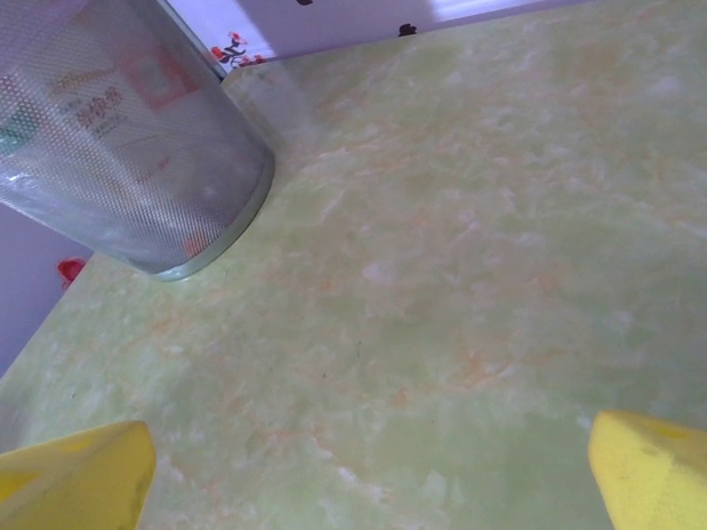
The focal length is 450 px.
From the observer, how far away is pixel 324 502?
27.6 centimetres

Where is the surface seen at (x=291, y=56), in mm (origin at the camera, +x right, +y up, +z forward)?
(-92, 313, 665)

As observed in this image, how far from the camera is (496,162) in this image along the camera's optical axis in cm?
35.0

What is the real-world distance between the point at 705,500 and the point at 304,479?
0.266 meters

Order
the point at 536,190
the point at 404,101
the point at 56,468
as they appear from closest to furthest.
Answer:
the point at 56,468
the point at 536,190
the point at 404,101

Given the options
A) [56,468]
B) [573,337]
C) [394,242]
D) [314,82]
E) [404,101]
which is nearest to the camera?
[56,468]

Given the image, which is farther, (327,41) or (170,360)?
(327,41)

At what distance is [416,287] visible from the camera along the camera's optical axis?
0.327 metres

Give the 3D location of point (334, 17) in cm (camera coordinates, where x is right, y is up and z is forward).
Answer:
(-2.5, 32.0, 57.1)

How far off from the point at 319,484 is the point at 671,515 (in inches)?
9.77

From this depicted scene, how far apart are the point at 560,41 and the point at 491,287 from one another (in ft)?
0.815

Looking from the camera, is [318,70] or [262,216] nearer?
[262,216]

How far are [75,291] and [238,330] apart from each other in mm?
341

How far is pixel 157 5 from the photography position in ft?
1.326

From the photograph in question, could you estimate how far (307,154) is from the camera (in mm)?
493

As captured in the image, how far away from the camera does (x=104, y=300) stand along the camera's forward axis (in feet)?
1.804

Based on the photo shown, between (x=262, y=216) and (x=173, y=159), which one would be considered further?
(x=262, y=216)

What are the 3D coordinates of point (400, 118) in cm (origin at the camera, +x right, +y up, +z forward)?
(4.7, 14.7, 44.4)

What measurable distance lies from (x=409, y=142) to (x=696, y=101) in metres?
0.218

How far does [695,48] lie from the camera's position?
31.2cm

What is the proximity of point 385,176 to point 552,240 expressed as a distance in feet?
0.554

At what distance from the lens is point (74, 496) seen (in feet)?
0.237

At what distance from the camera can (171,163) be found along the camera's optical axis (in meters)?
0.403
